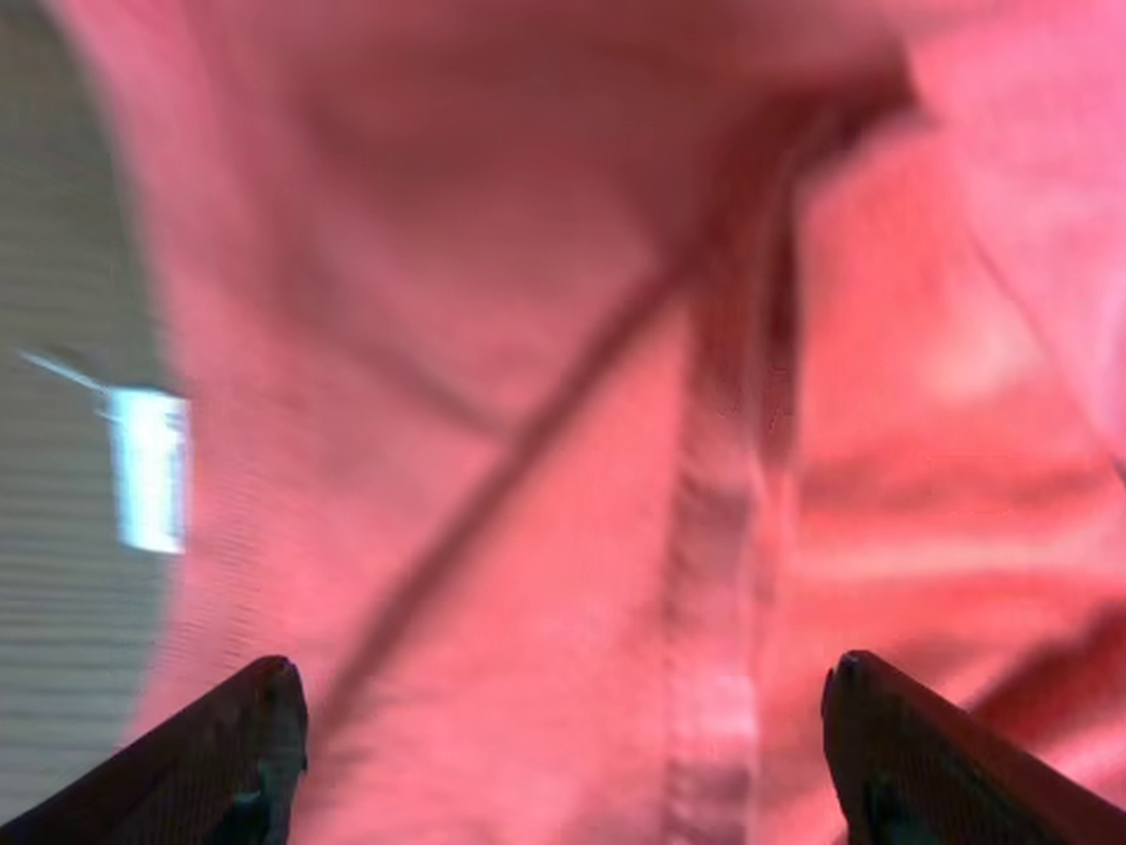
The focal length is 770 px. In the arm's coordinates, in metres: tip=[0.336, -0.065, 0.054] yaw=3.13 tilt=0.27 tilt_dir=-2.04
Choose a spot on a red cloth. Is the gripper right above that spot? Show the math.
Red cloth: pixel (740, 325)
Spot straight below the gripper: (525, 521)
Error right in the image ≈ 0.044 m
Error up in the image ≈ 0.041 m
Image right, in the arm's axes = (cos(yaw), sin(yaw)) = (cos(3.13), sin(3.13)) = (-1.000, 0.012)
Image up, in the arm's axes = (-sin(yaw), cos(yaw)) = (-0.012, -1.000)
Move = error right · image right + error up · image up = 0.044 · (-1.000, 0.012) + 0.041 · (-0.012, -1.000) = (-0.044, -0.040) m
Target = tip + move = (0.336, -0.065) + (-0.044, -0.040) = (0.292, -0.105) m
Distance to move = √((-0.044)² + (-0.040)²) = 0.059 m
Lined up (within 0.02 m)? 0.059 ≥ 0.02, so no
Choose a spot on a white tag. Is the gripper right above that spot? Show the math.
White tag: pixel (146, 411)
Spot straight below the gripper: (525, 521)
Error right in the image ≈ -0.071 m
Error up in the image ≈ 0.024 m
Image right, in the arm's axes = (cos(yaw), sin(yaw)) = (cos(3.13), sin(3.13)) = (-1.000, 0.012)
Image up, in the arm's axes = (-sin(yaw), cos(yaw)) = (-0.012, -1.000)
Move = error right · image right + error up · image up = -0.071 · (-1.000, 0.012) + 0.024 · (-0.012, -1.000) = (0.071, -0.025) m
Target = tip + move = (0.336, -0.065) + (0.071, -0.025) = (0.407, -0.090) m
Distance to move = √(0.071² + (-0.025)²) = 0.075 m
Lined up (within 0.02 m)? 0.075 ≥ 0.02, so no
